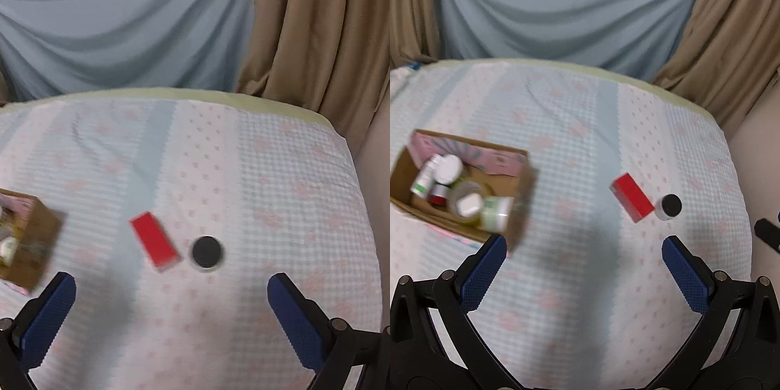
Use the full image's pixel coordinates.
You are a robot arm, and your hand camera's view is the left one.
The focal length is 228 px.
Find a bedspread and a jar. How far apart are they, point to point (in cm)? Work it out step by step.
Bedspread: pixel (281, 187), depth ≈ 44.5 cm
Jar: pixel (206, 251), depth ≈ 35.5 cm
Offset in the image plane ≈ 21.1 cm
Depth offset = 44.5 - 35.5 = 9.0 cm
Total distance = √(offset in the image plane² + depth offset²) = √(21.1² + 9.0²) = 22.9 cm
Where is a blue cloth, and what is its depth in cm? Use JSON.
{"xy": [114, 24], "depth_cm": 65.7}
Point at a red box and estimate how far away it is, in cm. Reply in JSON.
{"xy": [155, 241], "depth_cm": 37.7}
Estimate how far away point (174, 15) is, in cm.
61.3
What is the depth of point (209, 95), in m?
0.63
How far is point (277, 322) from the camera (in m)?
0.31
